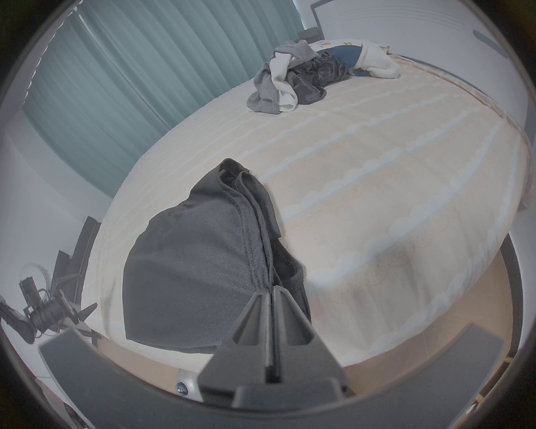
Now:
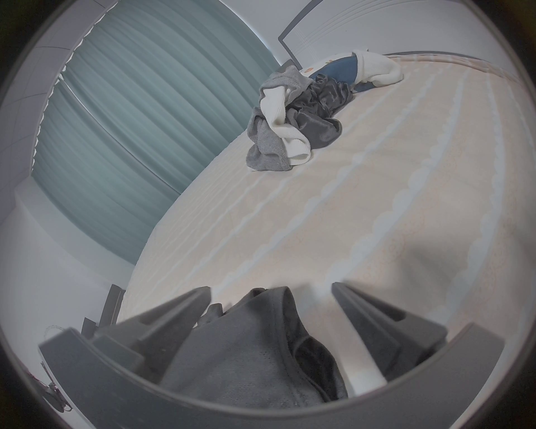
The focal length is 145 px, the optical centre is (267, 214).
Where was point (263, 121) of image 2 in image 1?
[268, 74]
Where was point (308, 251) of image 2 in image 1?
[273, 152]
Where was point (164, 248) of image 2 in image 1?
[155, 169]
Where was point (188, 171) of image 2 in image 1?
[183, 108]
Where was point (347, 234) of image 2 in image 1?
[298, 145]
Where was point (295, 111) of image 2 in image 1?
[294, 74]
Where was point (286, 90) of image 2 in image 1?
[292, 57]
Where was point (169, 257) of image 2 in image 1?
[161, 173]
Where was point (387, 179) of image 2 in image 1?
[333, 125]
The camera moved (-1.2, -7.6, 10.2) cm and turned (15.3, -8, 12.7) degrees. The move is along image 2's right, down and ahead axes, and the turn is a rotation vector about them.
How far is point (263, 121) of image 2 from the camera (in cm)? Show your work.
In image 1: (268, 74)
Lens distortion: too large to triangulate
Estimated depth ~ 28.3 cm
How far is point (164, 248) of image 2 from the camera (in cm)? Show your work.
In image 1: (155, 169)
Lens distortion: too large to triangulate
Estimated depth ~ 47.7 cm
